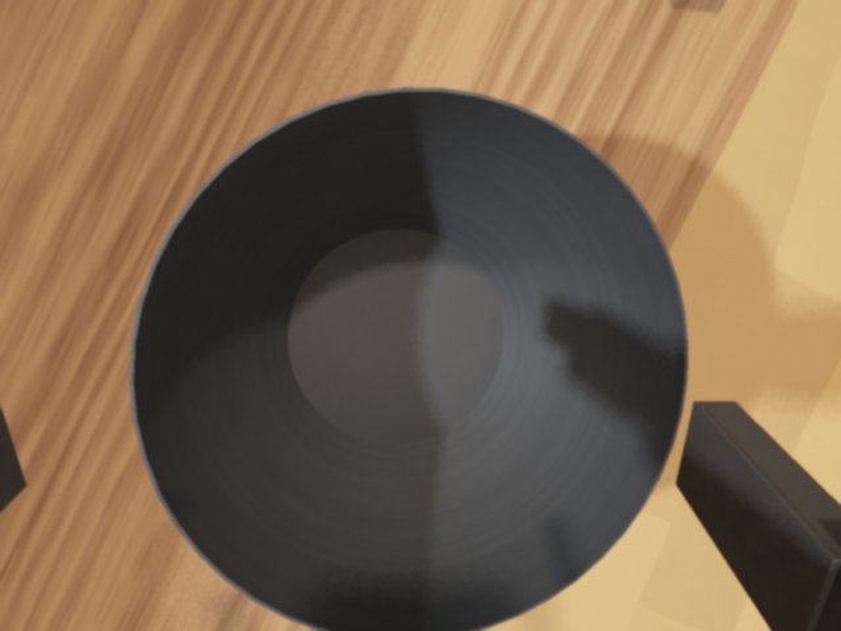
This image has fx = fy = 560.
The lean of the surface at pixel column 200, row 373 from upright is 24°.
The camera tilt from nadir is 11°.
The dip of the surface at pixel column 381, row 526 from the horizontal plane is 60°.
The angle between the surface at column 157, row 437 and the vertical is 6°.
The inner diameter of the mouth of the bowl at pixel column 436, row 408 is 16 cm.
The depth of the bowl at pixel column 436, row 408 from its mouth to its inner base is 7 cm.
